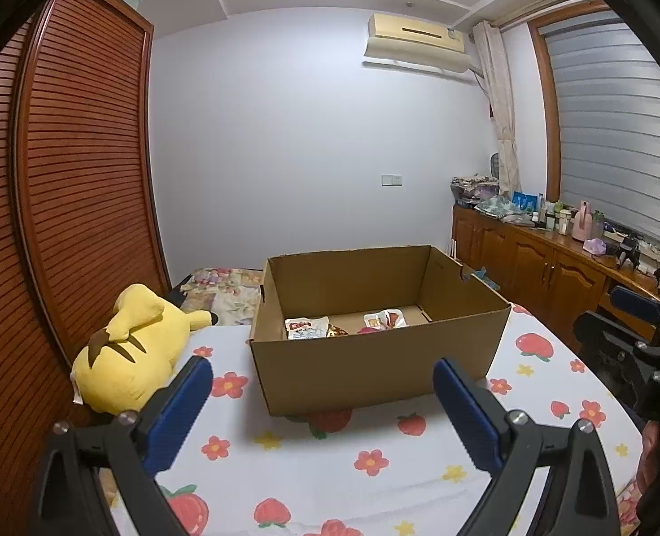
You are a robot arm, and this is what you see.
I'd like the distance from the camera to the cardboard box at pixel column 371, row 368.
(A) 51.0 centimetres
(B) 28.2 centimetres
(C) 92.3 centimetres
(B)
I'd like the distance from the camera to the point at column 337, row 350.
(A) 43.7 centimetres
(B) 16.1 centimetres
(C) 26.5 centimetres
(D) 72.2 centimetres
(C)
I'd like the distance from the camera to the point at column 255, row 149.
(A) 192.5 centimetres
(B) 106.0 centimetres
(A)
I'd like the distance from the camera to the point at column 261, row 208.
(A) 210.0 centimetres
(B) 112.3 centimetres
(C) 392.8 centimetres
(A)
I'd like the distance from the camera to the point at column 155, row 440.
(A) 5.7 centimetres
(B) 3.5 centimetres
(A)
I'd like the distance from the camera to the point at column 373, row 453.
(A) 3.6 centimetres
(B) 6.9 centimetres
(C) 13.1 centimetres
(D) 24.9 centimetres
(D)
